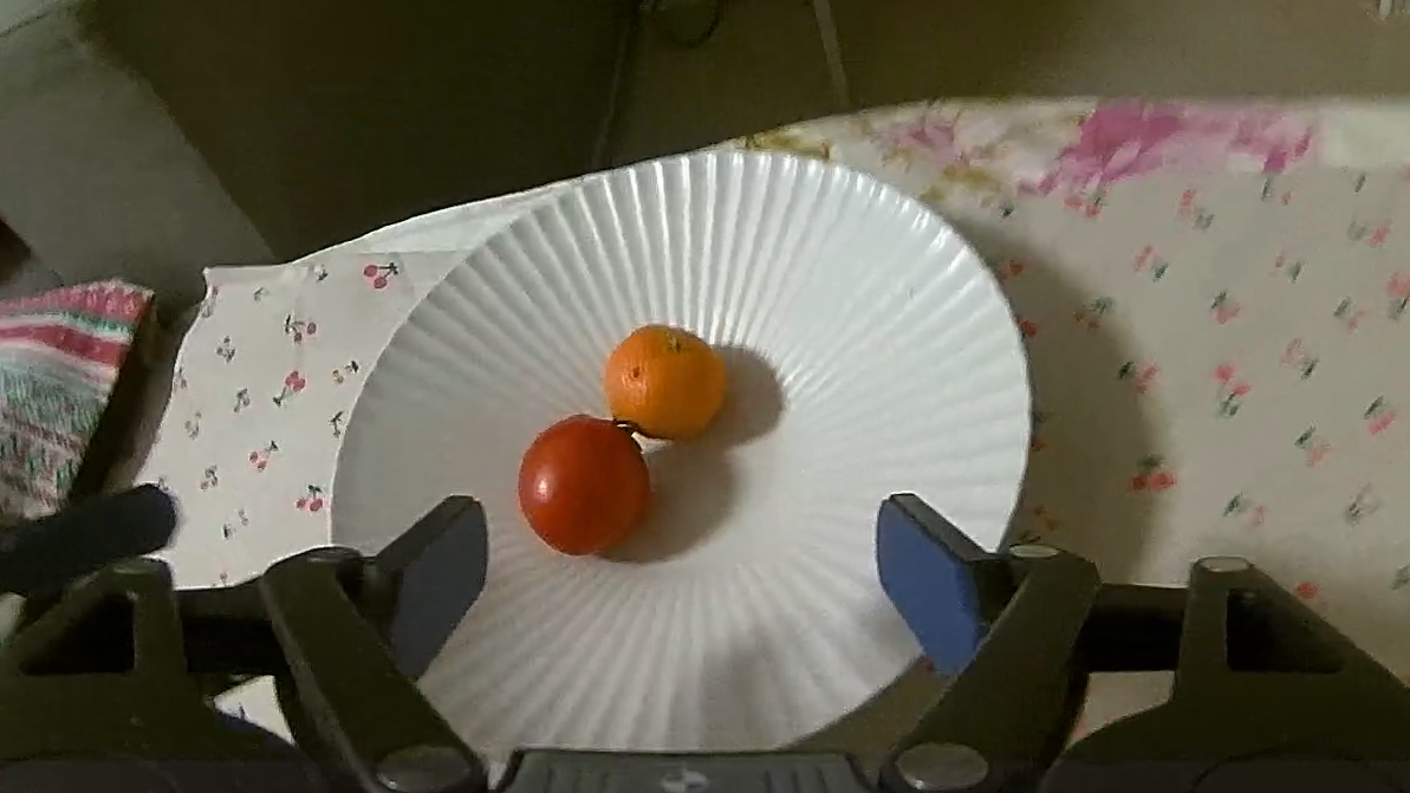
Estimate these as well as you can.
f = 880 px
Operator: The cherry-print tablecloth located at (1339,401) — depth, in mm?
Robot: Estimated at 223 mm.
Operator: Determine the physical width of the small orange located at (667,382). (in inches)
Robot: Maybe 1.5 in.
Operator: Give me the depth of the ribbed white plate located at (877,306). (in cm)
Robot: About 26.4 cm.
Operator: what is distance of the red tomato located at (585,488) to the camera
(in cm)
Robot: The red tomato located at (585,488) sits about 24.0 cm away.
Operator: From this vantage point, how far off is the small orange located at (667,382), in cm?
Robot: Its depth is about 26.5 cm.
